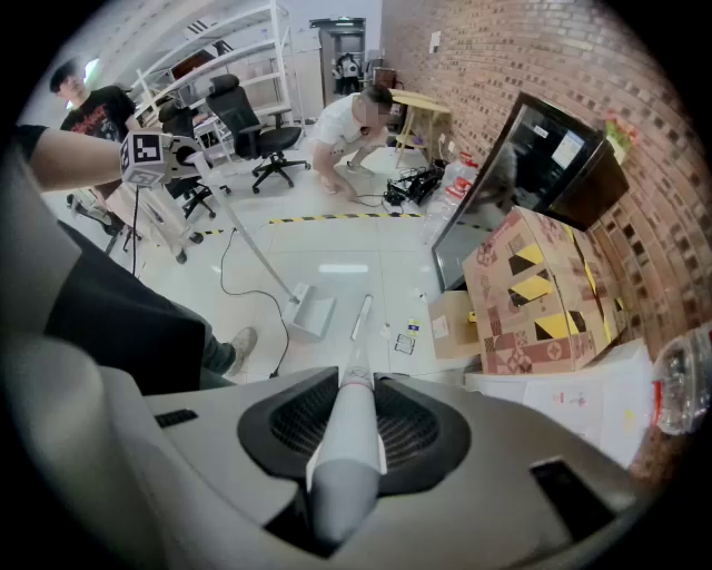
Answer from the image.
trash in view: yes
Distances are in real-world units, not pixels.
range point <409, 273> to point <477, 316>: 60.7 cm
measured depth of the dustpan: 88.4 cm
